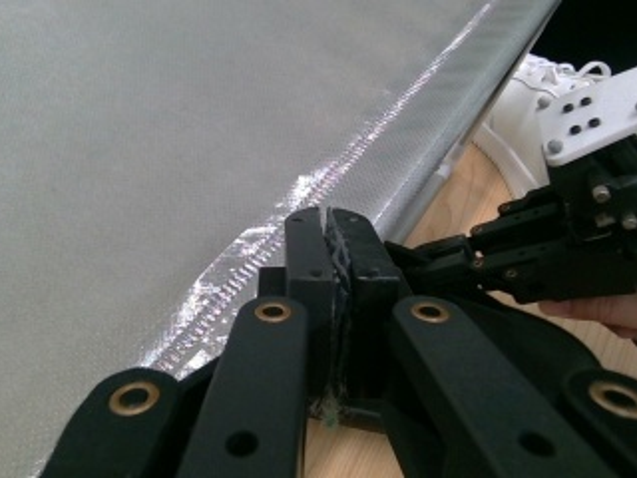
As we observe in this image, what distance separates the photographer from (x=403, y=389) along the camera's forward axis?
0.249ft

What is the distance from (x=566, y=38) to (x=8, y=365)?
590 mm

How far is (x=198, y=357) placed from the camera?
10.5 centimetres

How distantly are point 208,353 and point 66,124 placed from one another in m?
0.095

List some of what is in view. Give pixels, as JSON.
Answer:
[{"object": "silver mesh shelf", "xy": [108, 150]}]

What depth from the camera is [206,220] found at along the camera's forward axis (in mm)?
128

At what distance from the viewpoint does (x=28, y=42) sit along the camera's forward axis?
156 millimetres

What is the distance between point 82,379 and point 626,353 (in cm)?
39.1

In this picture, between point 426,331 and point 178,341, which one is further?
point 178,341

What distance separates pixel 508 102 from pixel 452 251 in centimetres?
19.7

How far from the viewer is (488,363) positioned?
0.207 feet

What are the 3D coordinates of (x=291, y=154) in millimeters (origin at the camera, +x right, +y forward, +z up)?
(-10, 148, 29)

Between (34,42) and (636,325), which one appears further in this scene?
(636,325)

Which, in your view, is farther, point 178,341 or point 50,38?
point 50,38

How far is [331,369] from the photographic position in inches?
3.35

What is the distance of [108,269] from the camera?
0.114m

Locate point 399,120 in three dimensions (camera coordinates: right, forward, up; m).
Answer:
(0.029, 0.162, 0.043)

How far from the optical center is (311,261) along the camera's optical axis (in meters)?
0.086
